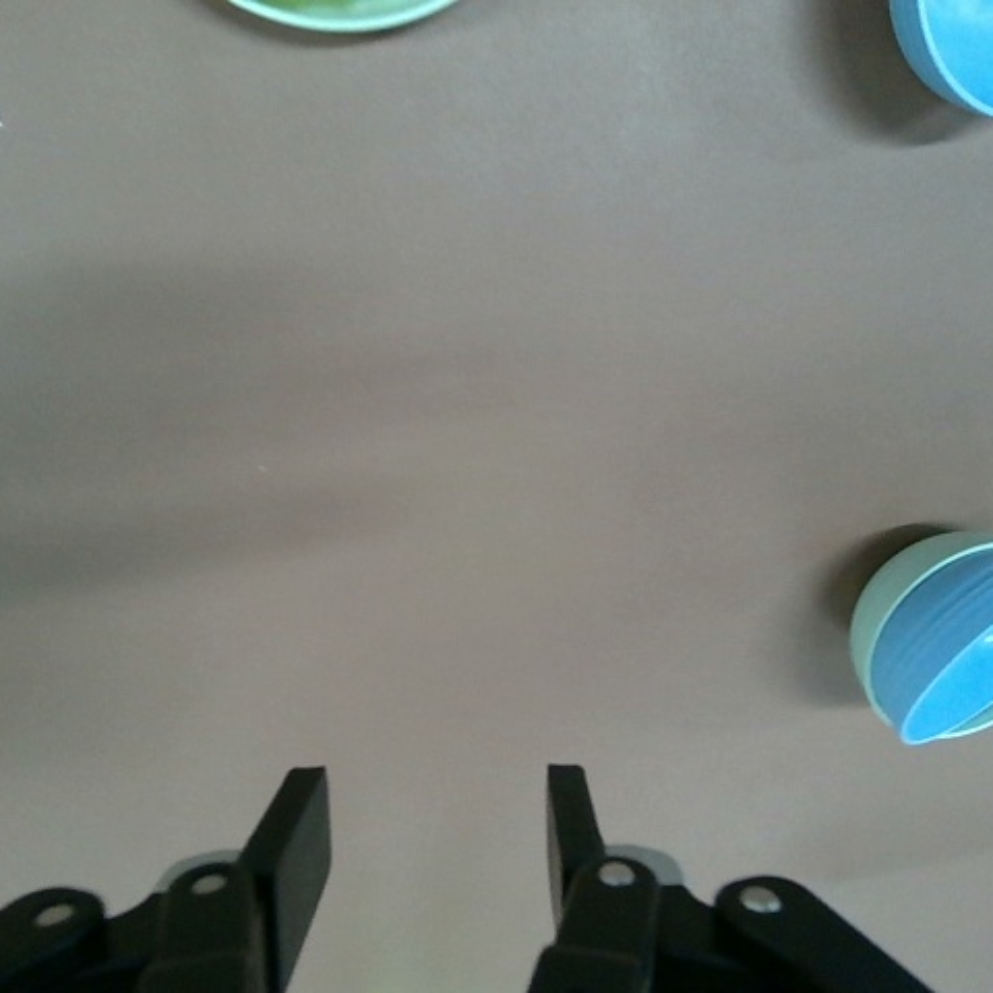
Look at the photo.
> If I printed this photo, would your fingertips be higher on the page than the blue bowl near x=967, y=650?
no
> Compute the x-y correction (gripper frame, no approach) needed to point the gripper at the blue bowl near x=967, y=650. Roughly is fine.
25 centimeters right / 3 centimeters down
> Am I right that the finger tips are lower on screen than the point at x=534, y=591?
yes
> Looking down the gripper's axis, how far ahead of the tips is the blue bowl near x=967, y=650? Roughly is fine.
approximately 24 centimeters
